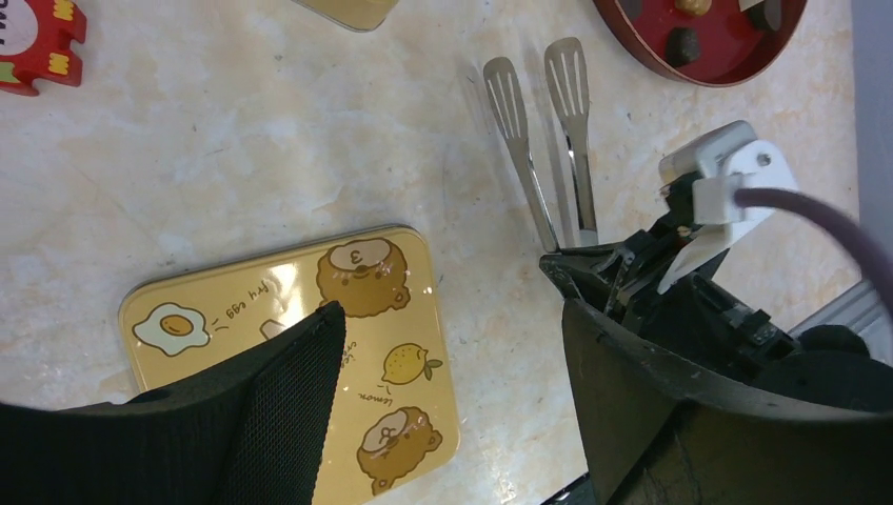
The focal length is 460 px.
Would a robot that believes the yellow cartoon lid at column 196, row 316 is further left than the utensil at column 500, row 78 in this view be mistaken?
no

Looking at a see-through print of this image from the printed side, is the utensil at column 500, row 78 to the left or right of the yellow cartoon lid at column 196, row 316?
right

